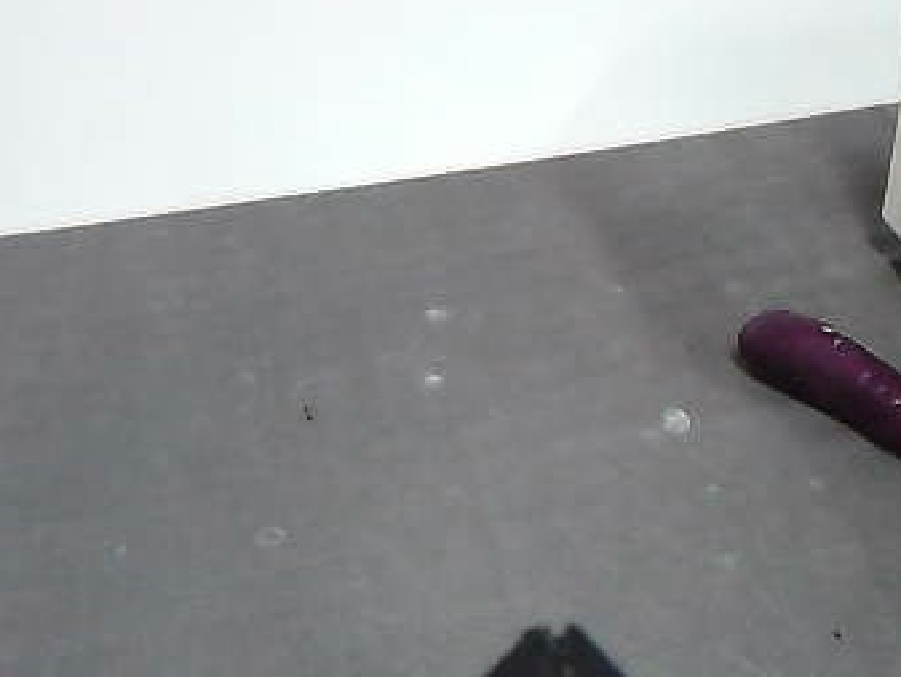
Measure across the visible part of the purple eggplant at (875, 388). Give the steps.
Real size ~ 3.7 cm
Endpoints: (854, 426), (888, 366)
Size in the image = sqrt((888 - 854)**2 + (426 - 366)**2) = 69 px
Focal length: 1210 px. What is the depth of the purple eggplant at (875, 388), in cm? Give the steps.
Depth = focal length * real size / size in the image = 1210 * 3.7 / 69 = 64.9 cm
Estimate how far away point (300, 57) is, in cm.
84.8
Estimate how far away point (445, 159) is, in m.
0.92
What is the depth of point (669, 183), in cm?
89.9
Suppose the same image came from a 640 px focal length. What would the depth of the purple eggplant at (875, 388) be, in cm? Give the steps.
Depth = focal length * real size / size in the image = 640 * 3.7 / 69 = 34.3 cm
